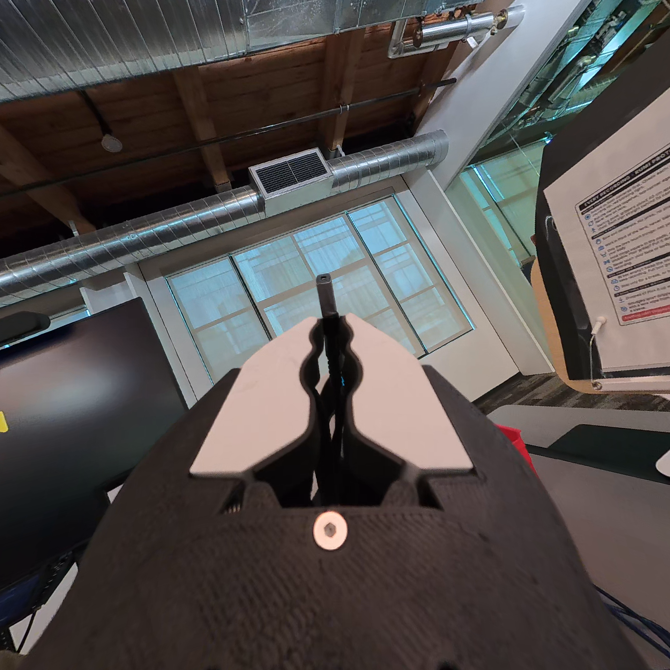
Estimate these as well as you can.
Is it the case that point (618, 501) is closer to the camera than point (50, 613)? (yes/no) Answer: Yes
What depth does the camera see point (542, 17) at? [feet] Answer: About 6.5 feet
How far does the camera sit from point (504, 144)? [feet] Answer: About 13.6 feet
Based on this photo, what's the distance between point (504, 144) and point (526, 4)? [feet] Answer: About 8.0 feet
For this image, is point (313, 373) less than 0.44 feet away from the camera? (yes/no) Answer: Yes
